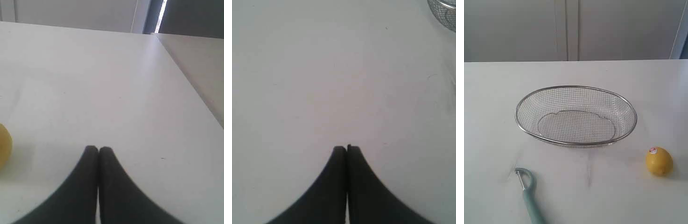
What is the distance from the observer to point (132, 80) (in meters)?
0.484

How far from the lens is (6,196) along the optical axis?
256 mm

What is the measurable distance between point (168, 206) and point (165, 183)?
0.029m

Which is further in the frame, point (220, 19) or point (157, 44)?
point (220, 19)

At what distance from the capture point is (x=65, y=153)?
0.313 m

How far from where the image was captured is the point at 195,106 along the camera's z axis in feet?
1.431

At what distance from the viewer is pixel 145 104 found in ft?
1.386

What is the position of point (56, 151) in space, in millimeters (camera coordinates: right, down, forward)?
(-74, 52, 313)

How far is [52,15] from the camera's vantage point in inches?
32.24

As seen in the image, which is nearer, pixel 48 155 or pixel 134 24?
pixel 48 155

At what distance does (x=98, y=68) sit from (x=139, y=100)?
0.132 meters

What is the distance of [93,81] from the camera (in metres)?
0.460

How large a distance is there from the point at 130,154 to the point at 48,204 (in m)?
0.262

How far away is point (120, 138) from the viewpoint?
34.8 centimetres

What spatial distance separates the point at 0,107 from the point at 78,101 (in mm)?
126

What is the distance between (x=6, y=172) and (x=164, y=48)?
509mm

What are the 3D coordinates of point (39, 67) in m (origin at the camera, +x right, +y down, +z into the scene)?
(-0.150, -0.093, 0.478)

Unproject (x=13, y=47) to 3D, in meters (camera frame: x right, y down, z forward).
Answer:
(-0.230, -0.151, 0.533)

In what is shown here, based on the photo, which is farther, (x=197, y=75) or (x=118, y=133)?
(x=197, y=75)

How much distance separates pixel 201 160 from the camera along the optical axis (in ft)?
1.100

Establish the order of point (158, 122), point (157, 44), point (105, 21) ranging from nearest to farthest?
point (158, 122) → point (157, 44) → point (105, 21)

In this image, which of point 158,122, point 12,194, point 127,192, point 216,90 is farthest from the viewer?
point 216,90

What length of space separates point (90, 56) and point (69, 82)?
0.416 ft
